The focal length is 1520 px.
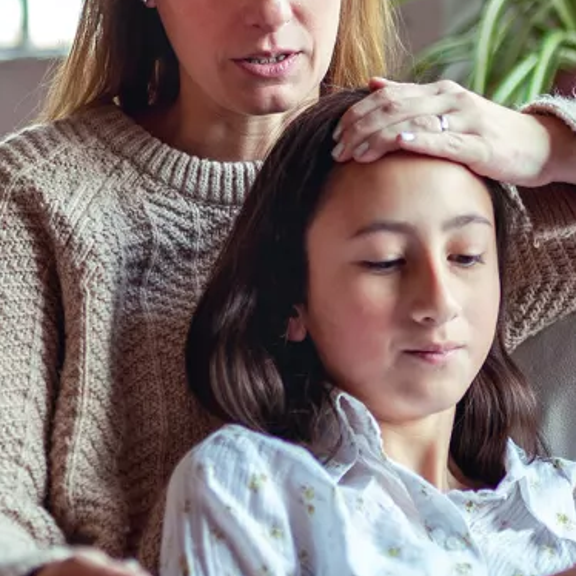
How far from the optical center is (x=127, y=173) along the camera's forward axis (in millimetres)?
1374

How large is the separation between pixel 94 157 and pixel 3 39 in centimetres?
251

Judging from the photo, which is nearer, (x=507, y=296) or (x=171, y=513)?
(x=171, y=513)

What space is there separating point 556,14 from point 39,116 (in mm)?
1123

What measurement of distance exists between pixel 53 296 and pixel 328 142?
0.92ft

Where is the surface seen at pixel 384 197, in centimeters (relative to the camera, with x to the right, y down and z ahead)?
(7, -7, 117)

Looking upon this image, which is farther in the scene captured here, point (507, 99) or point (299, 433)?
point (507, 99)

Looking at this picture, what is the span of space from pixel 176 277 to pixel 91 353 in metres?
0.13

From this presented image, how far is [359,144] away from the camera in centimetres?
117

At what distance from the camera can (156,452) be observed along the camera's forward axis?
4.24ft

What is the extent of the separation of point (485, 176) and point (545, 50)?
103 cm

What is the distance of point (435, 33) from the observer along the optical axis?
2743mm

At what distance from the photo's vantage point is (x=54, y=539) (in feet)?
3.84

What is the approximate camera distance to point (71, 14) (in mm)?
3624

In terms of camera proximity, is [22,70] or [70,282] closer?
[70,282]

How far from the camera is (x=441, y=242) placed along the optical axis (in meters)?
1.16

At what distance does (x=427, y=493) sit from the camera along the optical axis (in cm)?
116

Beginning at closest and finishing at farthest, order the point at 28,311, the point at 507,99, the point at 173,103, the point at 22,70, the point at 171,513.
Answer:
the point at 171,513, the point at 28,311, the point at 173,103, the point at 507,99, the point at 22,70

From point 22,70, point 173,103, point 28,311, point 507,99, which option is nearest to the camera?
point 28,311

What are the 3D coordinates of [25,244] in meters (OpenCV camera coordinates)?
(-0.22, -0.04, 1.29)

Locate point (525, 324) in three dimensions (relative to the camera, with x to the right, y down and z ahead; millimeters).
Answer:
(220, 33, 1404)

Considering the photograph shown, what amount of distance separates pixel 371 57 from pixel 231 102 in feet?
0.80

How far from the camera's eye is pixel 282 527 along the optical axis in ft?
3.57
